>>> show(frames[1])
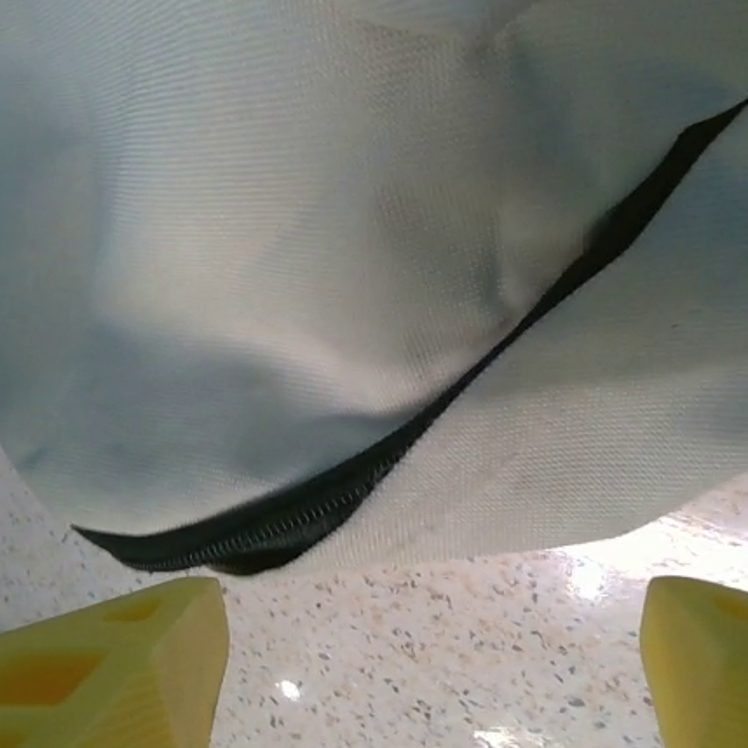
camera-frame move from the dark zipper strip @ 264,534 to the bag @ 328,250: 1.4 cm to the right, 5.4 cm up and 0.9 cm back
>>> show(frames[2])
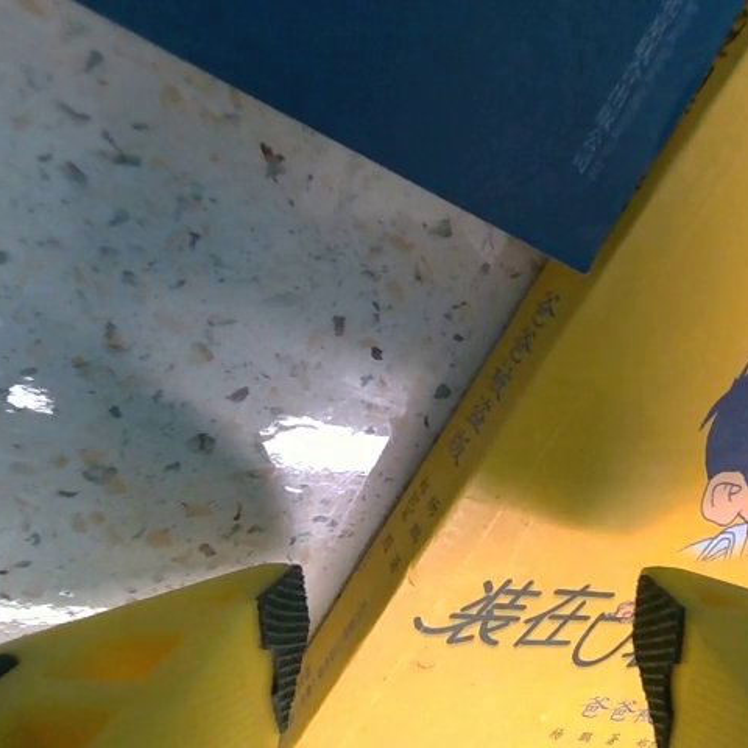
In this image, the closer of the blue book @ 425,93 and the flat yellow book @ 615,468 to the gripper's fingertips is the flat yellow book.
